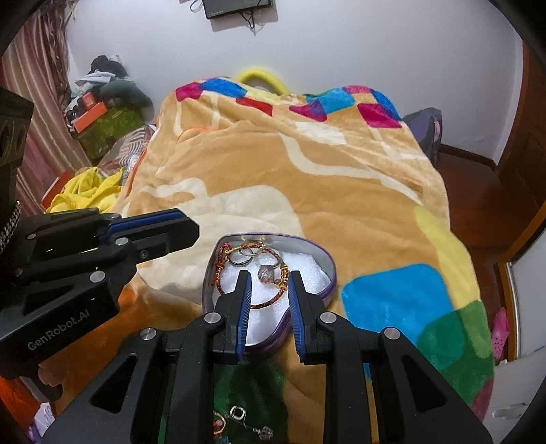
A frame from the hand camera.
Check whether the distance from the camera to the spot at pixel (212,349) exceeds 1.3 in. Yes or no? Yes.
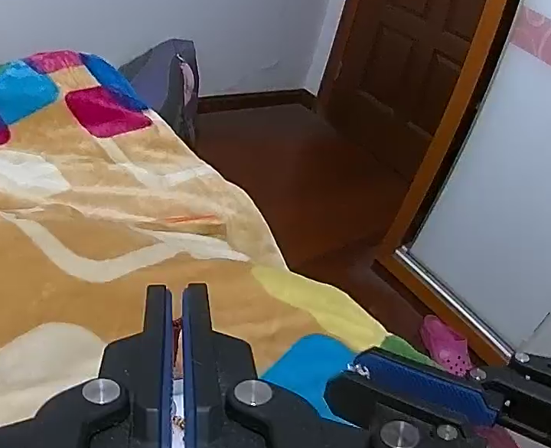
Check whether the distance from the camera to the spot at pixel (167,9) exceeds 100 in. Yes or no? No.
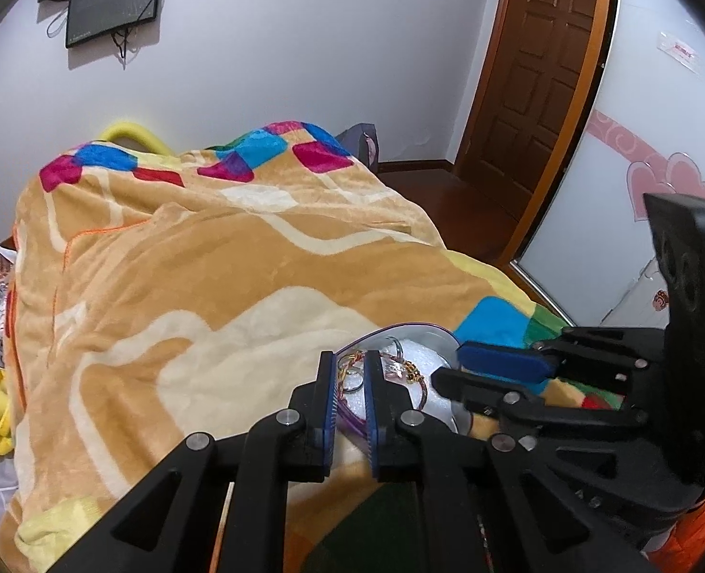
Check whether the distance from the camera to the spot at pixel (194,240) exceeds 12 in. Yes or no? No.
